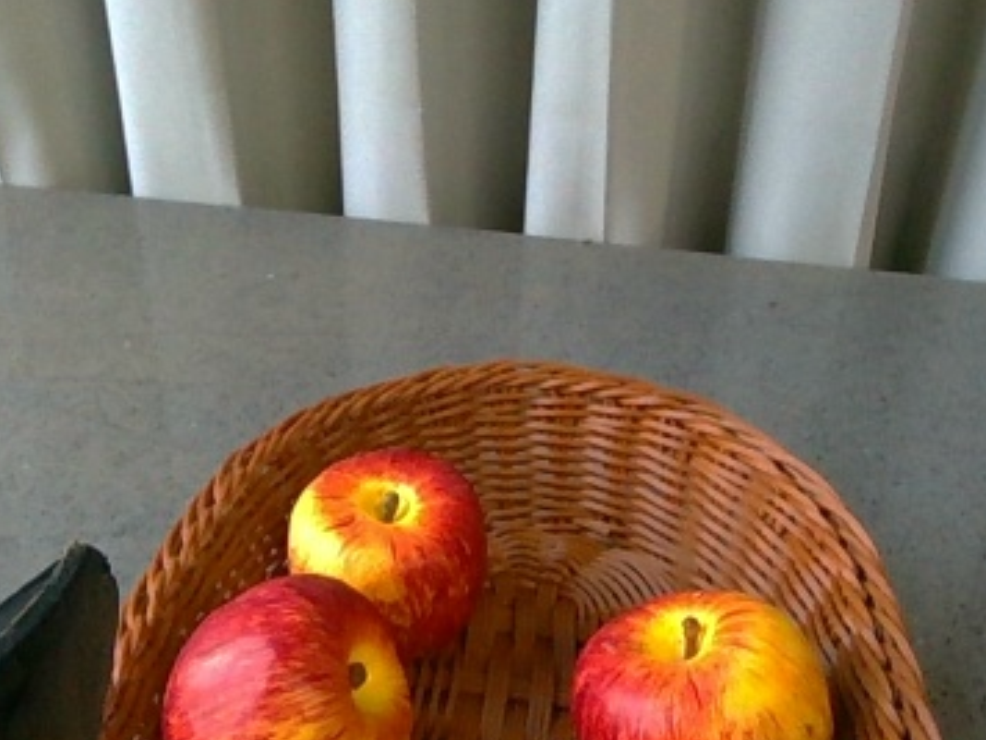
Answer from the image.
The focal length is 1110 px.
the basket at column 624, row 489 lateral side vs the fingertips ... right
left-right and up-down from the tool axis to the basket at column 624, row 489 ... 6.1 cm right, 20.1 cm down
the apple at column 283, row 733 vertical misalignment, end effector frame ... 16.3 cm down
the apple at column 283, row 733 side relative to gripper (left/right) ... left
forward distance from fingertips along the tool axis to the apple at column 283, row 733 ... 12.3 cm
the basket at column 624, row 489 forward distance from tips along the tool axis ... 27.9 cm
